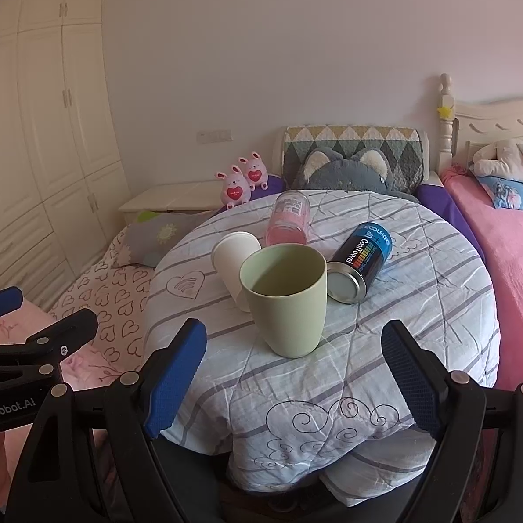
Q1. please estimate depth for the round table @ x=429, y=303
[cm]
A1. 30.9 cm

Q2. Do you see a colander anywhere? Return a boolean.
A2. False

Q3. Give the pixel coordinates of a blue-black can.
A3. x=360, y=262

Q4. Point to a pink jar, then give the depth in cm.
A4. x=288, y=218, 41.5 cm

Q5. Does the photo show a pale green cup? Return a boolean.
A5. True

